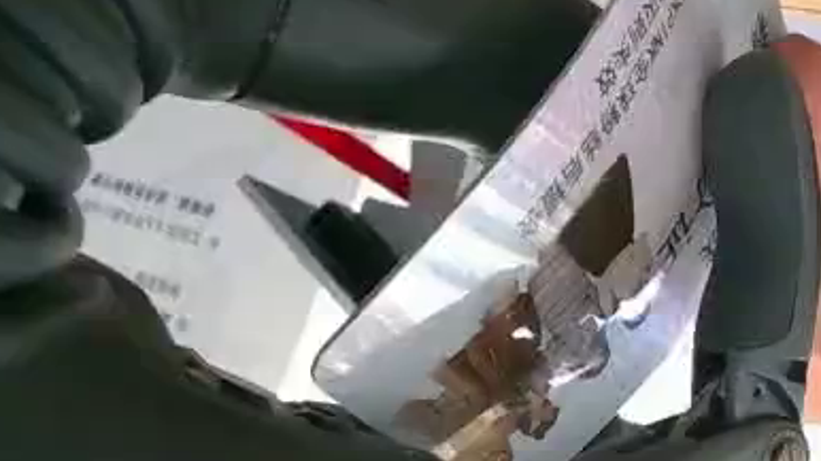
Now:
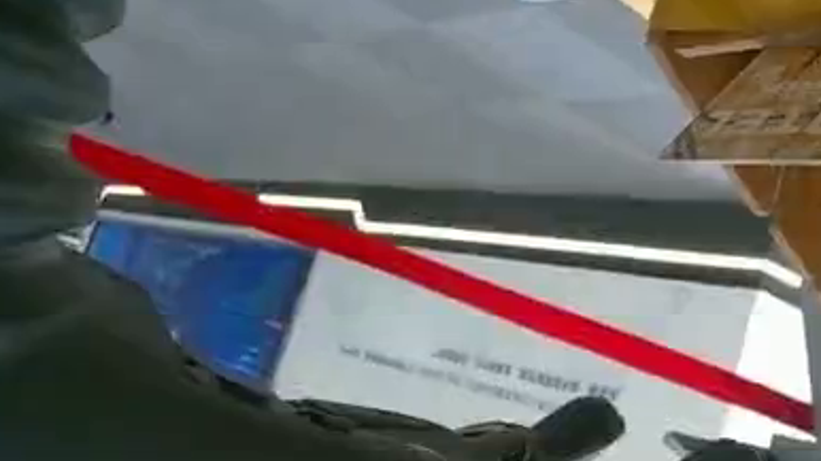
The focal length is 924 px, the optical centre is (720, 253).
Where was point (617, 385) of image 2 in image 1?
[213, 203]
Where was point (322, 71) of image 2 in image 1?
out of view
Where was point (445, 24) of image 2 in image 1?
out of view
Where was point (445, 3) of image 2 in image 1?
out of view
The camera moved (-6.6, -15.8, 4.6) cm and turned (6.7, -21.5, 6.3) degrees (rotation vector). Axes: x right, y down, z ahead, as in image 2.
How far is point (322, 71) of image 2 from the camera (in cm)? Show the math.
Same point in image 1: out of view, so can't triangulate
Depth by eye ~ 310.5 cm
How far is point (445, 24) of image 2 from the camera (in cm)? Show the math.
Same point in image 1: out of view, so can't triangulate
Depth by eye ~ 249.1 cm
